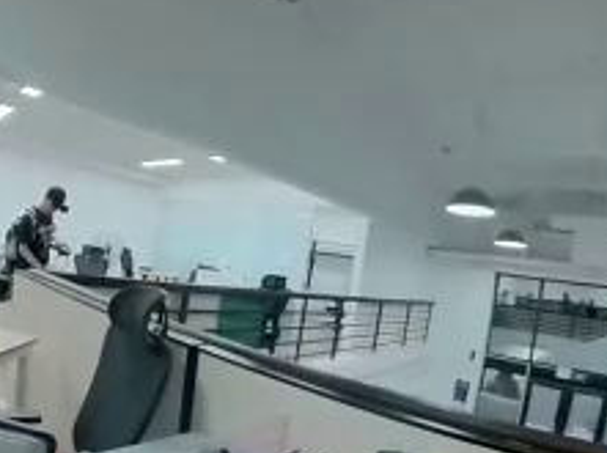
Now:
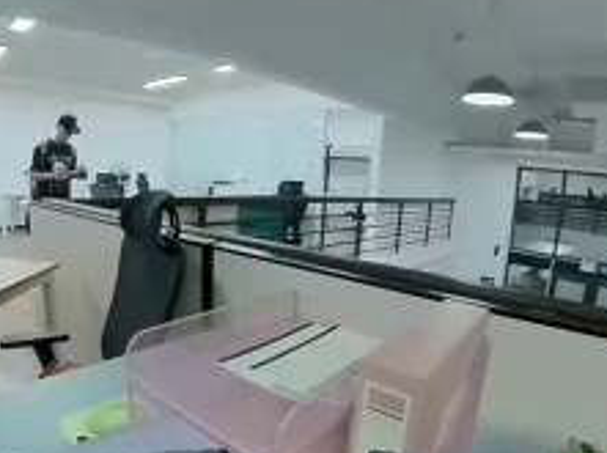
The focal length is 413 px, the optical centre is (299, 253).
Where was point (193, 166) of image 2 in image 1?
[179, 247]
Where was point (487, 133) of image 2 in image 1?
[468, 240]
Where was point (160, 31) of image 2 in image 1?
[165, 120]
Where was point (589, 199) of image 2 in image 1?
[565, 304]
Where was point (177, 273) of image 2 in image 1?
[162, 374]
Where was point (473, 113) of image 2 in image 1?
[455, 222]
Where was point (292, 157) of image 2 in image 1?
[277, 249]
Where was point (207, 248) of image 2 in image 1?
[193, 350]
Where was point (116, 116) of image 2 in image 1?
[107, 188]
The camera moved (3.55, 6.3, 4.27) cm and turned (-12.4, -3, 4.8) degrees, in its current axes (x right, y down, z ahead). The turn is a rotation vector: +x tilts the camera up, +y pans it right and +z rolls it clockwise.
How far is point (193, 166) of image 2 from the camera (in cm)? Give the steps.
In image 1: (179, 247)
Lens distortion: small
Corrected for the turn = (179, 247) rotated by (12.4, 3, -4.8) degrees = (196, 166)
Disparity in x = 196 − 193 = 3 px, too small to triangulate
Depth ≈ 593.9 cm
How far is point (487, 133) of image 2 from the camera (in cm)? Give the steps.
In image 1: (468, 240)
Lens distortion: too large to triangulate
Depth ≈ 644.5 cm
